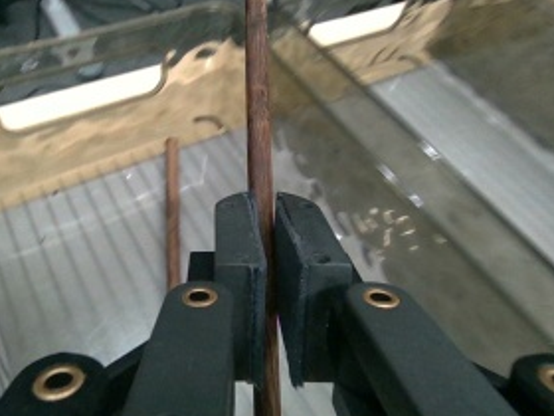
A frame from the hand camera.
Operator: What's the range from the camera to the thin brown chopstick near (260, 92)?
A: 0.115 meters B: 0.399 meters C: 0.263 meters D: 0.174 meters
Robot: A
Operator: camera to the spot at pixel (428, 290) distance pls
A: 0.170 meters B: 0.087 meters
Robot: A
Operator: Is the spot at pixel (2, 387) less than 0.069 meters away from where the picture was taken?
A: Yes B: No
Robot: B
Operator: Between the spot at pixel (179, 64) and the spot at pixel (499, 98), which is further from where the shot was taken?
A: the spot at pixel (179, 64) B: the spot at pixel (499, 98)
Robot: B
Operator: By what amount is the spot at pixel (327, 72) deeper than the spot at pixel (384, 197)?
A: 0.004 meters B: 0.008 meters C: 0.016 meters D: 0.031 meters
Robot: D
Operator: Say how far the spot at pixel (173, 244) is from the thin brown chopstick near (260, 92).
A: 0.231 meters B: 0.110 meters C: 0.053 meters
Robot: B
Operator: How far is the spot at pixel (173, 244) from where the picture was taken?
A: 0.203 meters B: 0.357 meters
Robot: A
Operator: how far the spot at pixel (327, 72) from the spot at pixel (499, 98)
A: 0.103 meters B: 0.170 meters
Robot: B
